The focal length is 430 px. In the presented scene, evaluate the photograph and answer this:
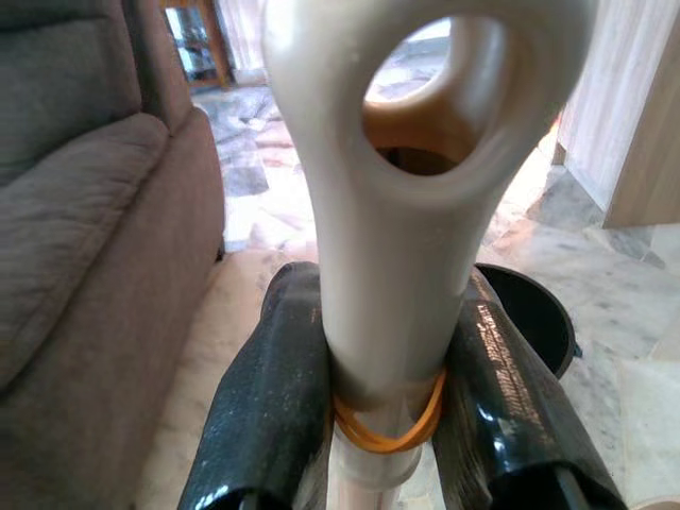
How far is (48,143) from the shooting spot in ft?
2.837

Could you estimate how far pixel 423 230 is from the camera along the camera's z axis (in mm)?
63

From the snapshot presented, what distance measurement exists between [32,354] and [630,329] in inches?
44.35

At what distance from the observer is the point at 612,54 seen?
115.7cm

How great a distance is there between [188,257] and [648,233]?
1251 millimetres

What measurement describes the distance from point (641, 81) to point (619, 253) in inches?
17.42

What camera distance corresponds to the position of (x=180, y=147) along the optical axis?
3.214ft

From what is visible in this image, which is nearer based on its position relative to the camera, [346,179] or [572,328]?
[346,179]

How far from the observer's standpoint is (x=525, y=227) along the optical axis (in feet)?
4.325

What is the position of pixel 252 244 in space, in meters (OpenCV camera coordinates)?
(-0.298, -0.028, 1.412)

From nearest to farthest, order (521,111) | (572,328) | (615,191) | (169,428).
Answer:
(521,111)
(572,328)
(169,428)
(615,191)

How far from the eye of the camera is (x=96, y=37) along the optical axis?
85.1 centimetres

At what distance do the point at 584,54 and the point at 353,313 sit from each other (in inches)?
2.00

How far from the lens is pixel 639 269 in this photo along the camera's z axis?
1.135 meters

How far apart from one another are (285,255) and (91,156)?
25.46 inches

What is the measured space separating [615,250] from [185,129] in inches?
46.43

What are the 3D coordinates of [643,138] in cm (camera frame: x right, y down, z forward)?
(74.6, -28.6, 107.8)

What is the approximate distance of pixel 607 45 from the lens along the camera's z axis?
1181 mm

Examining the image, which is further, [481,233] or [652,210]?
[652,210]

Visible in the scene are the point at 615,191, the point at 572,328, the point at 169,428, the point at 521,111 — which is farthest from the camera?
the point at 615,191

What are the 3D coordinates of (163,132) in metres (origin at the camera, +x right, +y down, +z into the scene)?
(-0.389, -0.261, 0.930)

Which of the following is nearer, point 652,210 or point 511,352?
point 511,352

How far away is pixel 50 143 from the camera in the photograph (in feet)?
2.838
